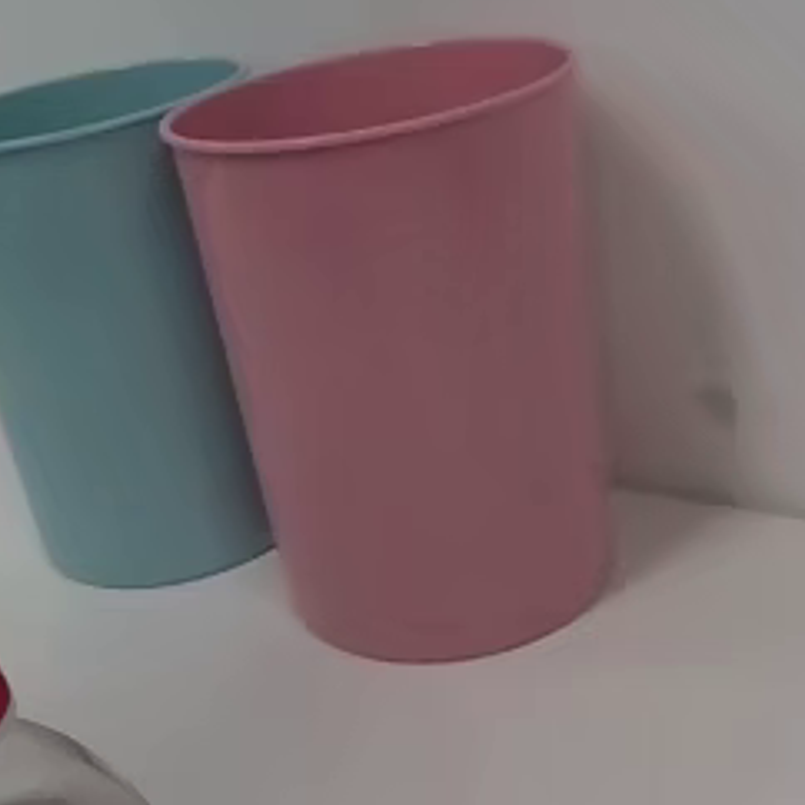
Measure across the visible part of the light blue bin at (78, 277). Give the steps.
Real size ≈ 26.2 cm
Edges: (66, 80), (150, 582)
Apparent size = √((150 − 66)² + (582 − 80)²) = 509 px
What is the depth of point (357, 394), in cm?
48.8
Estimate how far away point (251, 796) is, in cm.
48.0
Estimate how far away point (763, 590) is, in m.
0.54
